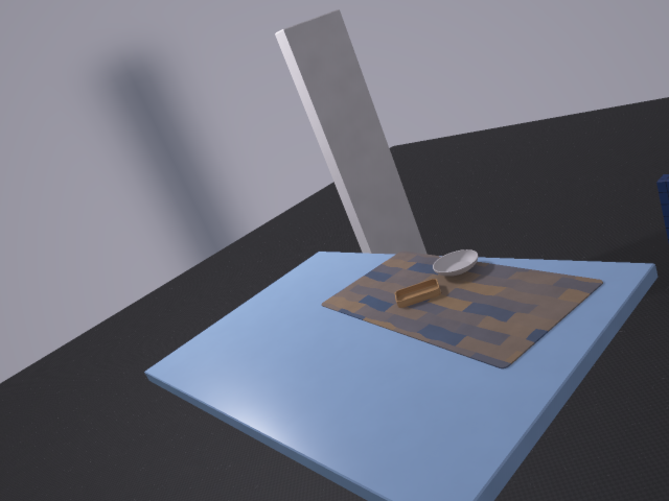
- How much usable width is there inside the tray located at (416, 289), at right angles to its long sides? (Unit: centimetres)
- 4.7 centimetres
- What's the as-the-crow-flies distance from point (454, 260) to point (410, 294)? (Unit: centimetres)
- 12.8 centimetres
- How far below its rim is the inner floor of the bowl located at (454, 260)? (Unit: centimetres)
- 1.7 centimetres
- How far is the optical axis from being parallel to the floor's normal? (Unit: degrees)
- 71 deg
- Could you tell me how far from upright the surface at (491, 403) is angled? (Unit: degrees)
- 90 deg
